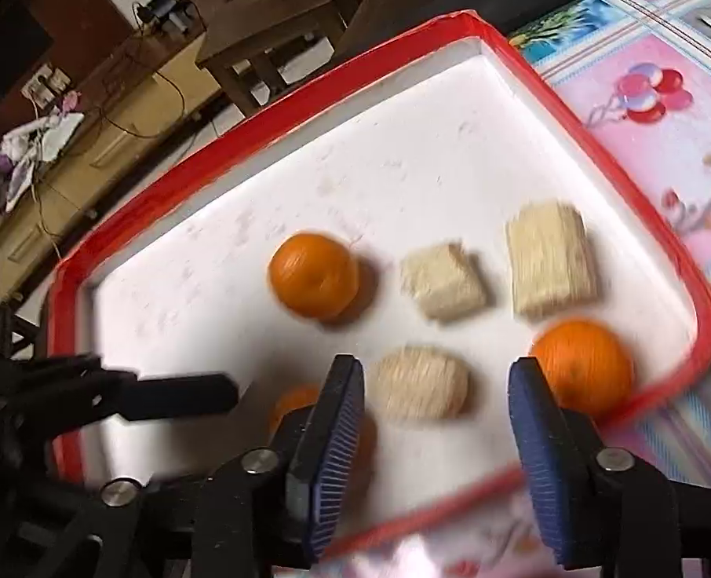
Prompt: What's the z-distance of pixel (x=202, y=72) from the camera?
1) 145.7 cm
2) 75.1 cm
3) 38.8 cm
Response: 1) 145.7 cm

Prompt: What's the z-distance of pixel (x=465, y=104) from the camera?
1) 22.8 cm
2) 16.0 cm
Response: 1) 22.8 cm

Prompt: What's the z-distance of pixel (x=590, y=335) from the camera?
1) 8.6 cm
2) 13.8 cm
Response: 2) 13.8 cm

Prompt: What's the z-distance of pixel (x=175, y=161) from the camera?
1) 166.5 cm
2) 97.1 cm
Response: 1) 166.5 cm

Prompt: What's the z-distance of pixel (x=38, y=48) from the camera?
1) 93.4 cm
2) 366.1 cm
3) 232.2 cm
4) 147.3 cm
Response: 4) 147.3 cm

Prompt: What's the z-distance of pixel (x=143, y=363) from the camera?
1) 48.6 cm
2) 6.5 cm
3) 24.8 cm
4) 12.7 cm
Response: 3) 24.8 cm

